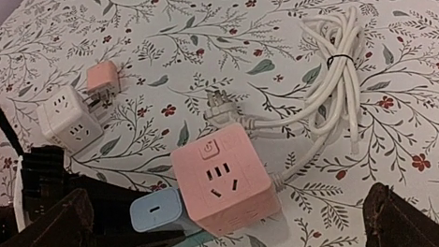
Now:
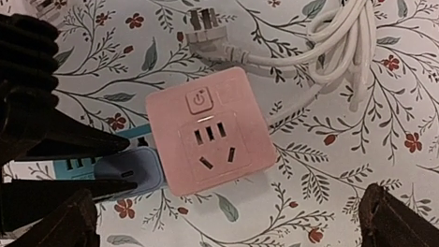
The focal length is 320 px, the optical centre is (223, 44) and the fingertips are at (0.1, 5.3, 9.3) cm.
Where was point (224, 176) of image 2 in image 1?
[230, 200]
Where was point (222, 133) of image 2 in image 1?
[227, 170]
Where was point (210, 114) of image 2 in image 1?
[217, 158]
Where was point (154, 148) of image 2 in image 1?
[177, 188]
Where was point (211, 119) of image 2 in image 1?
[218, 161]
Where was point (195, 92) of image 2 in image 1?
[205, 143]
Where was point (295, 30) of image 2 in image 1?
[298, 95]
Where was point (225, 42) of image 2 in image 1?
[235, 113]
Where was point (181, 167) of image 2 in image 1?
[197, 199]
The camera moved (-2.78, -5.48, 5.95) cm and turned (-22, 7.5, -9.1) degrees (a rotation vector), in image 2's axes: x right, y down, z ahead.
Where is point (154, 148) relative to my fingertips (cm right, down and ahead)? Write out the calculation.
Match in image 1: (177, 188)
Lens distortion: large, but it mostly cancels out here
With the camera's turn undone = (177, 188) rotated by (22, -7.5, 9.1) degrees = (127, 47)
Disparity in y = 47 - 148 = -101 px
Pixels from centre = 47 - 44 = 3 px
Depth = (focal length * move down - pixels from centre * move ahead) / disparity = (320 * (-5.48) - 3 * 5.95) / (-101) = (-1753.6 - 17.85) / (-101) = -1771.45 / (-101) = 17.5 cm
Right of the camera ≈ -4.0 cm
Down from the camera ≈ 6.0 cm
Offset = (right, down, depth) - fingertips = (-4.0, 6.0, 17.5) - (0.1, 5.3, 9.3) = (-4.1, 0.7, 8.2) cm
Between the fingers? no
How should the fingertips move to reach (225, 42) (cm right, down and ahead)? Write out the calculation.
Match in image 1: (235, 113)
Lens distortion: small
With the camera's turn undone = (235, 113) rotated by (22, -7.5, 9.1) degrees = (192, -13)
Disparity in y = -13 - 42 = -55 px
Pixels from centre = -13 - 44 = -57 px
Depth = (focal length * move down - pixels from centre * move ahead) / disparity = (320 * (-5.48) - (-57) * 5.95) / (-55) = (-1753.6 - (-339.15)) / (-55) = -1414.45 / (-55) = 25.7 cm
Right of the camera = (x - centre x) * depth / focal length = (225 - 223) * 25.7 / 320 = 0.2 cm
Down from the camera = (y - centre y) * depth / focal length = (42 - 44) * 25.7 / 320 = -0.2 cm
Offset = (right, down, depth) - fingertips = (0.2, -0.2, 25.7) - (0.1, 5.3, 9.3) = (0.1, -5.5, 16.4) cm
Between the fingers? no
